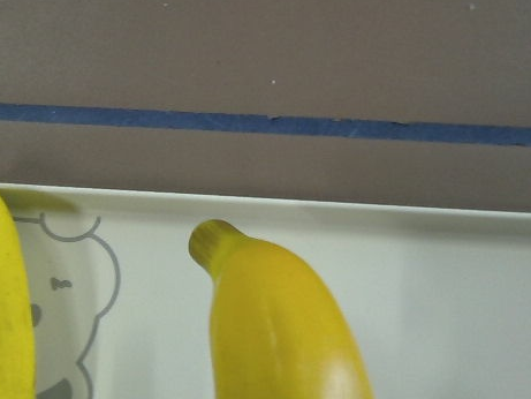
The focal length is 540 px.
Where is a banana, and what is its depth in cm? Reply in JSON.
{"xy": [287, 361], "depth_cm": 12.6}
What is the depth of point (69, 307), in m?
0.251
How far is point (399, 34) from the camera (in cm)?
27.9
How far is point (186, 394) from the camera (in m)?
0.234
